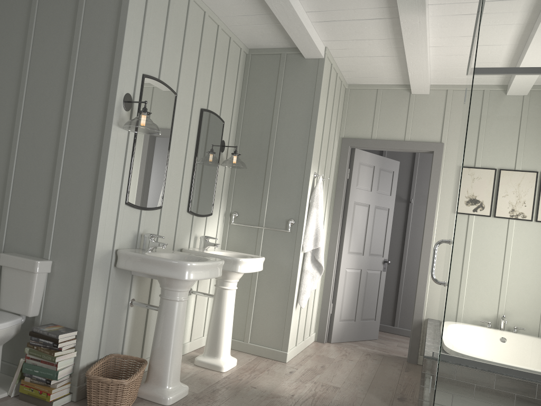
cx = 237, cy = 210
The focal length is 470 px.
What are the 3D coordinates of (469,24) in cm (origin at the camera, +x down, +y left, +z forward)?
(-133, -166, 334)

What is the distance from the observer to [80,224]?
2813mm

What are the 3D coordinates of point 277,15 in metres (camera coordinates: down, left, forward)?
(-1.41, -0.29, 3.39)

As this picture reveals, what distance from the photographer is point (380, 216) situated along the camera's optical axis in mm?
5341

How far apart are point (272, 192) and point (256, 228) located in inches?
14.2

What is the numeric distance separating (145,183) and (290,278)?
1662 millimetres

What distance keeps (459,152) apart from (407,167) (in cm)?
363

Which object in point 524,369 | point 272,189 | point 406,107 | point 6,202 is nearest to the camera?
point 524,369

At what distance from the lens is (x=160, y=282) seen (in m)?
2.95

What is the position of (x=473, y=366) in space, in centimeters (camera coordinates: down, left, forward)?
(63, -94, 187)

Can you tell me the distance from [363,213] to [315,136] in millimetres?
1449

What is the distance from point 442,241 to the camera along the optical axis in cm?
229

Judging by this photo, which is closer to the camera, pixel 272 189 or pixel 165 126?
pixel 165 126

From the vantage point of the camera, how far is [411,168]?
5974mm

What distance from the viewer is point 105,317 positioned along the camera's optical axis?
2891mm

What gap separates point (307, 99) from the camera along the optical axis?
415cm

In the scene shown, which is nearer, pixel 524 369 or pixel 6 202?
pixel 524 369

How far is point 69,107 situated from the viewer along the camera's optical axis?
2.90 metres

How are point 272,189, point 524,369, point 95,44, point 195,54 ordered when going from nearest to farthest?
1. point 524,369
2. point 95,44
3. point 195,54
4. point 272,189

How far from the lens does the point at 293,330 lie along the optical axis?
419cm

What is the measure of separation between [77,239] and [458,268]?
6.81ft

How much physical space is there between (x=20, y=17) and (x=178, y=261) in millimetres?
1985

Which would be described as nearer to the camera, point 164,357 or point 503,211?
point 503,211
